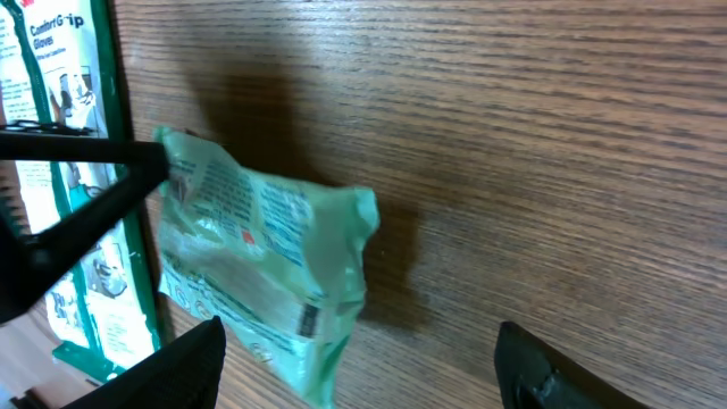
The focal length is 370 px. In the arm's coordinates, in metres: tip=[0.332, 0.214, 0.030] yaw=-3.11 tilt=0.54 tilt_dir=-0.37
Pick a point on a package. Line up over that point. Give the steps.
Package: pixel (264, 233)
Going straight down, the gripper lands at: (416, 279)
Gap right in the picture ≈ -0.048 m
Gap up in the picture ≈ 0.017 m
Picture right, in the arm's axes = (cos(yaw), sin(yaw)) = (cos(-3.11), sin(-3.11)) = (-1.000, -0.032)
Picture up, in the arm's axes = (-sin(yaw), cos(yaw)) = (0.032, -1.000)
Move = gap right · picture right + gap up · picture up = -0.048 · (-1.000, -0.032) + 0.017 · (0.032, -1.000) = (0.049, -0.015) m
Target = tip + move = (0.332, 0.214) + (0.049, -0.015) = (0.381, 0.199) m
Distance to move = √(0.049² + (-0.015)²) = 0.051 m
Already lined up (within 0.02 m)? 0.051 ≥ 0.02, so no
